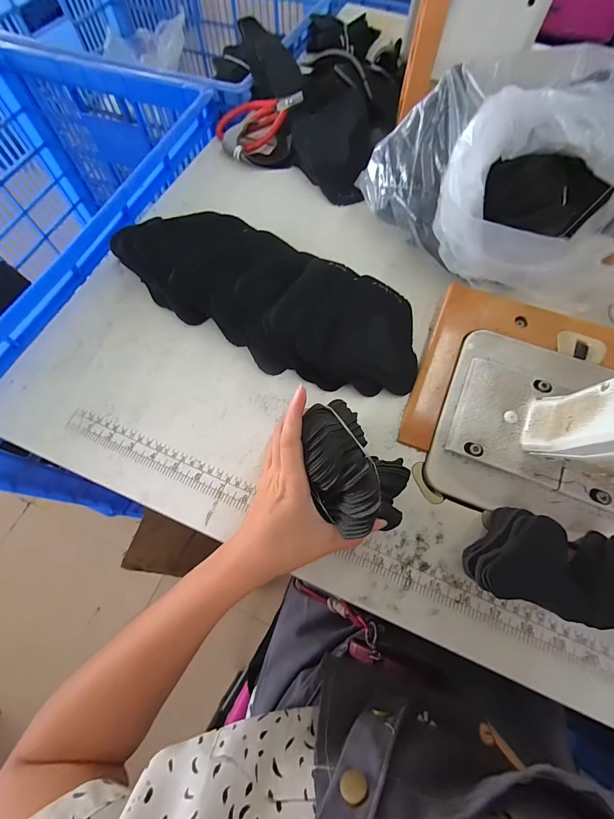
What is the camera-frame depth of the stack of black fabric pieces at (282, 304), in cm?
35.8
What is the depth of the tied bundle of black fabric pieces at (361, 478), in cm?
27.2
